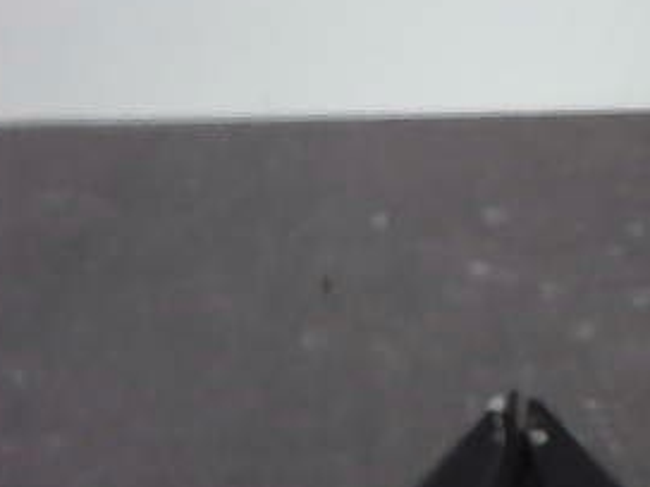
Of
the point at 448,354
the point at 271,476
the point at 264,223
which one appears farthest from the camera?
the point at 264,223

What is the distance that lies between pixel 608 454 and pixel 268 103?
1.465 ft

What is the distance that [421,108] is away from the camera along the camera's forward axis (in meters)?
0.776

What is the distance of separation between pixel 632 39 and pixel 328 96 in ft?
0.723

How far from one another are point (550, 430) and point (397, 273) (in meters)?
0.427

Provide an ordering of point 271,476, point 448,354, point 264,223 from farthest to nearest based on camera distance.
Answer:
point 264,223, point 448,354, point 271,476

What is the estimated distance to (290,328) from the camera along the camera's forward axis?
19.61 inches

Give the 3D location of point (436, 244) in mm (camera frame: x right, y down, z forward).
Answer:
(58, 1, 574)

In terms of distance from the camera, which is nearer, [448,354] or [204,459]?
[204,459]

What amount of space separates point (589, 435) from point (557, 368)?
0.051 metres

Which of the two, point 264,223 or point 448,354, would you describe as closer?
point 448,354

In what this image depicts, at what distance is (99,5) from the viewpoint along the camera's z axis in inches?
29.61

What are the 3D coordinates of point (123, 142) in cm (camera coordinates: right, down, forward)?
(-12.9, -6.7, 74.2)

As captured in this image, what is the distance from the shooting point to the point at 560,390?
43.7 centimetres

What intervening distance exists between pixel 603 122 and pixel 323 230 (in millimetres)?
260

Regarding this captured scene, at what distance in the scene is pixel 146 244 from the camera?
0.589 m

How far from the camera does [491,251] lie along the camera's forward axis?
0.564m

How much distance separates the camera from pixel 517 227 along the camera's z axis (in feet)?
1.931

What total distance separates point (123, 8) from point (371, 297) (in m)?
0.331

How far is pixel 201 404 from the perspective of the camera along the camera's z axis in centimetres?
44.5

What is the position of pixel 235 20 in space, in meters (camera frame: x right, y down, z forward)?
(-0.059, -0.151, 0.753)

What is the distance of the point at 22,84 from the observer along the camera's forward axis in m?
0.775
